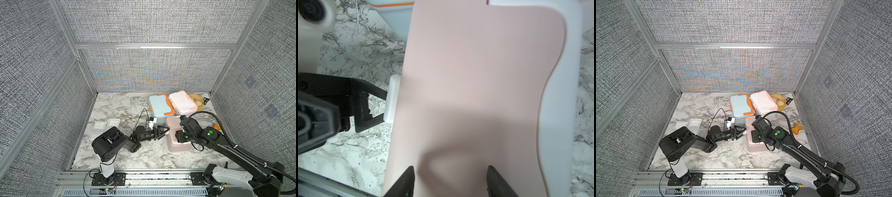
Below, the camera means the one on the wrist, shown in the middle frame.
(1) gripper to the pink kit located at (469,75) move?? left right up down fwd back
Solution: right: 0.6 in, up: 2.5 in and forward: 1.7 in
